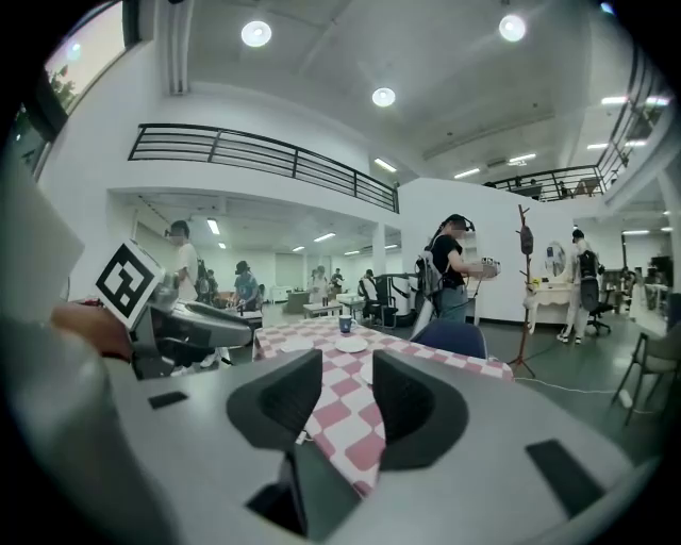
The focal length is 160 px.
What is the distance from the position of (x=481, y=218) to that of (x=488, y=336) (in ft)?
7.46

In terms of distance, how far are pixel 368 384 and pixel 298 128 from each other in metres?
4.46

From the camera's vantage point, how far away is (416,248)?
3.85 meters

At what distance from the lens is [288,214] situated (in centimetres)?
361.7

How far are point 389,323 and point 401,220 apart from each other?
283.4 centimetres

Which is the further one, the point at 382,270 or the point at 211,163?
the point at 382,270

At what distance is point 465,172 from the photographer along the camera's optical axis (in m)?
4.06

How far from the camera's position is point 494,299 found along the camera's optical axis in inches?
96.43

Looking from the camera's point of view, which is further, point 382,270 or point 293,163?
point 382,270

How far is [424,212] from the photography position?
3.68 meters

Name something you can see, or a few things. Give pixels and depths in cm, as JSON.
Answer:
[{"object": "plate", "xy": [349, 345], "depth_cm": 71.1}]

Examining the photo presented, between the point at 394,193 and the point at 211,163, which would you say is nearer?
the point at 211,163

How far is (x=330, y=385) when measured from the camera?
42.9 cm

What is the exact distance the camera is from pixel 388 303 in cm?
305.4

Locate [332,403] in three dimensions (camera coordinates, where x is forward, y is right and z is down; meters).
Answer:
(0.351, -0.037, 0.346)

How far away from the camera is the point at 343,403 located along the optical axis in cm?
35.0

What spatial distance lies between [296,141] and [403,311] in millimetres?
4177

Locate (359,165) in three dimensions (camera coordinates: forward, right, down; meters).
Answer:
(3.813, 0.330, -2.831)
